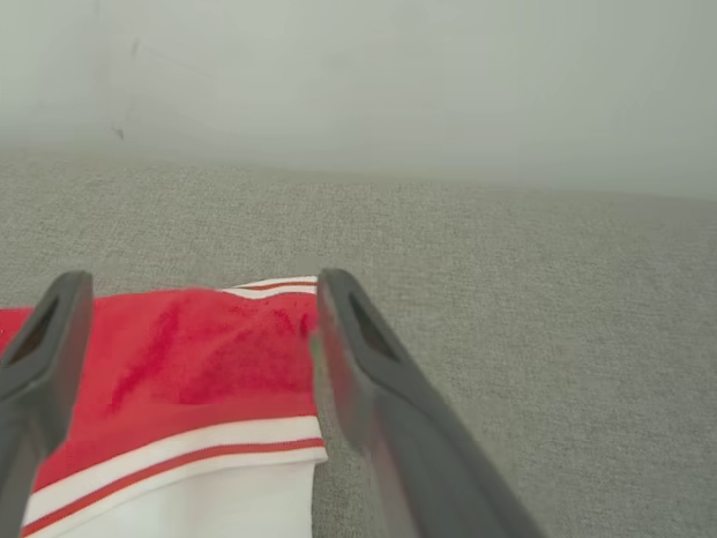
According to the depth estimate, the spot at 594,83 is 471 mm from the camera.
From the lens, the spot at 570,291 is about 311 mm away.
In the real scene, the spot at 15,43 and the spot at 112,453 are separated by 428 mm, point to point.
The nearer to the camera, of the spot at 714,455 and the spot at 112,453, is the spot at 112,453.
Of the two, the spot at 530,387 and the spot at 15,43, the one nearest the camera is the spot at 530,387.
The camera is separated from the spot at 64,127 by 511 mm.
